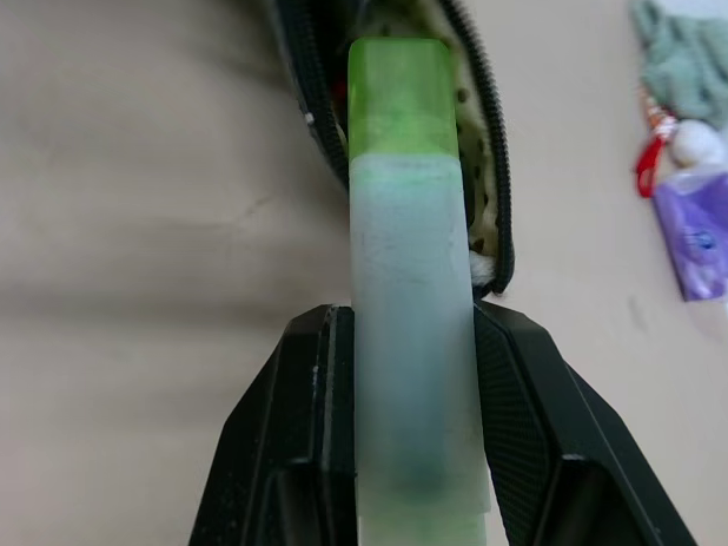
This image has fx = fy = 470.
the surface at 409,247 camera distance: 9.2cm
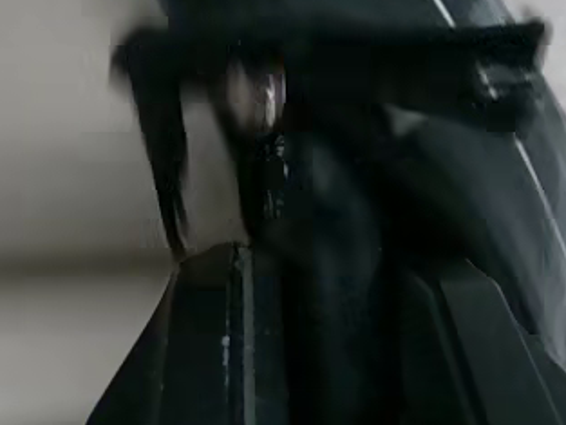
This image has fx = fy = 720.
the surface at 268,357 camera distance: 7.0cm
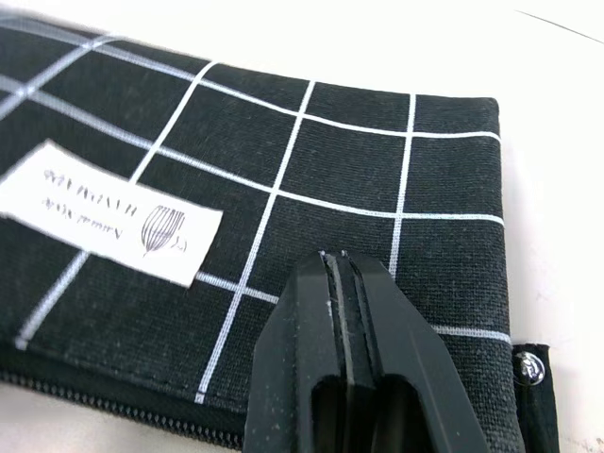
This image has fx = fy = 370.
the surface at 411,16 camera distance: 19.5cm
